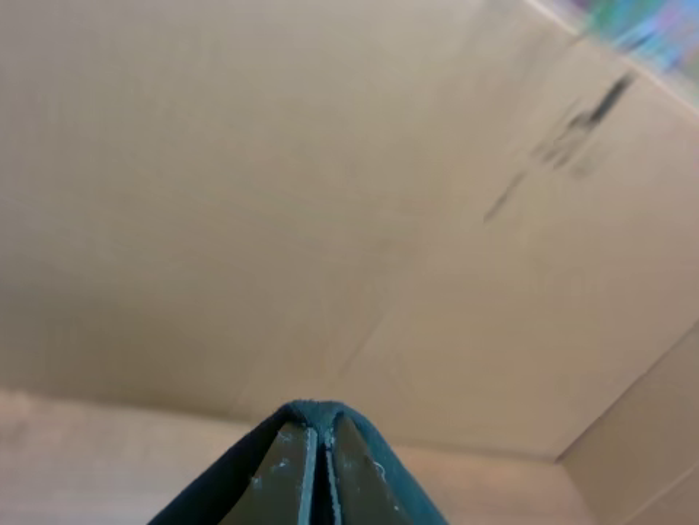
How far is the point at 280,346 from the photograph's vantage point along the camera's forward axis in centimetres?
70.7

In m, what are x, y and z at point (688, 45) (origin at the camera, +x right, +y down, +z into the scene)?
(0.806, -0.516, 1.166)

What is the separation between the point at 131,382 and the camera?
2.251 ft

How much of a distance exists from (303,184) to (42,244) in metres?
0.304

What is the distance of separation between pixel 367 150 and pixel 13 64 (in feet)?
1.155

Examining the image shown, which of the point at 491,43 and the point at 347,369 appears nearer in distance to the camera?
the point at 491,43

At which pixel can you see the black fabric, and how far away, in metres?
[318, 417], 0.085 metres

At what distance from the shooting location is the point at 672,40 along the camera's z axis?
1208 millimetres

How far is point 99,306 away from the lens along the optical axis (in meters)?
0.585

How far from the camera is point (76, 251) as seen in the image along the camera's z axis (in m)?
0.528

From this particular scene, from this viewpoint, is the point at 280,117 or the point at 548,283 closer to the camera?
the point at 280,117

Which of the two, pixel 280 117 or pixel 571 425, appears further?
pixel 571 425

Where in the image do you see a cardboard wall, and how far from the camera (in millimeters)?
(220,191), 525 millimeters

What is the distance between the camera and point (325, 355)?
74.3 cm

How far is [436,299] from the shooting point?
28.78 inches

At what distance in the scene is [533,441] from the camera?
3.518ft

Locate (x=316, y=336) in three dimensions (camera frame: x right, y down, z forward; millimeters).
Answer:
(-50, 111, 712)

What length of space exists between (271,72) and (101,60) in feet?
0.510

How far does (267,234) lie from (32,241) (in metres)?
0.264
